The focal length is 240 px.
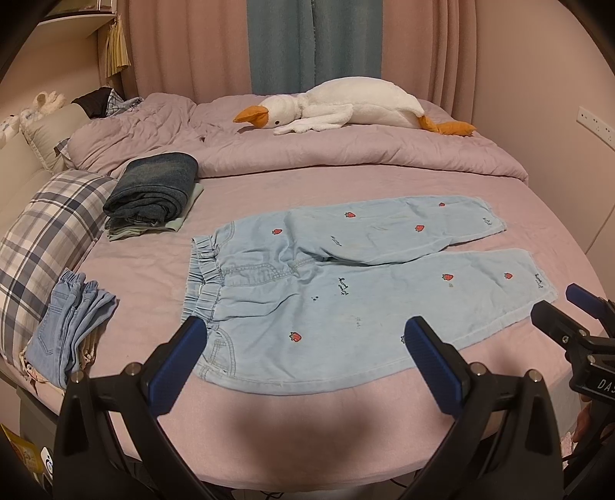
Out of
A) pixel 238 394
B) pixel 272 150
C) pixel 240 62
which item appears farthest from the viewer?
pixel 240 62

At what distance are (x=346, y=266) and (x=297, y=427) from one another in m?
0.237

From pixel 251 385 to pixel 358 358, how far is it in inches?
5.00

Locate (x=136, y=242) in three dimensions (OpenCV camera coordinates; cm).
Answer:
(-35.3, -1.5, 40.1)

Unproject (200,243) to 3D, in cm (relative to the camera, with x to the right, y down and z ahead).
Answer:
(-19.0, -1.1, 39.5)

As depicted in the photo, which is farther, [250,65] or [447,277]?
[250,65]

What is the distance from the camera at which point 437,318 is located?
0.918ft

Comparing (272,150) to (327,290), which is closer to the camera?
(327,290)

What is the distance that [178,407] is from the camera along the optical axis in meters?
0.202

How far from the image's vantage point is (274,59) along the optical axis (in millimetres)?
877

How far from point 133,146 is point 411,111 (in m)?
0.943

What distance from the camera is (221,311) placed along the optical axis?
11.66 inches

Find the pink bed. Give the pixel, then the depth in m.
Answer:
(308, 431), 0.191 m

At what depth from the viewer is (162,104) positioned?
2.515 ft

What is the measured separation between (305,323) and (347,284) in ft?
0.281

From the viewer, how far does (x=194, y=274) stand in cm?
34.3

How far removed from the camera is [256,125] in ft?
2.286

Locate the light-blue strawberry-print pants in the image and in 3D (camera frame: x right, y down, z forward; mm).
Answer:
[358, 292], at (74, 60, 320)

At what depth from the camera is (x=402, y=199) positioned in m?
0.467
